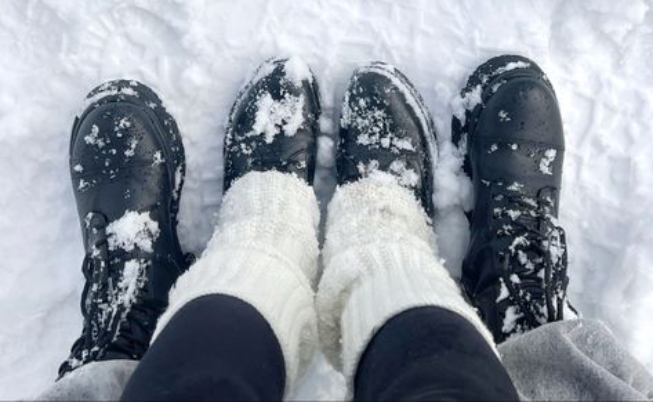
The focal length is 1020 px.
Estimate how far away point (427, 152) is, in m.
1.036
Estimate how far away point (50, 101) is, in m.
1.041
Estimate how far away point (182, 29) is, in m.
1.028
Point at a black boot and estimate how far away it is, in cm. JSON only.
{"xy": [126, 218], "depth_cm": 99.8}
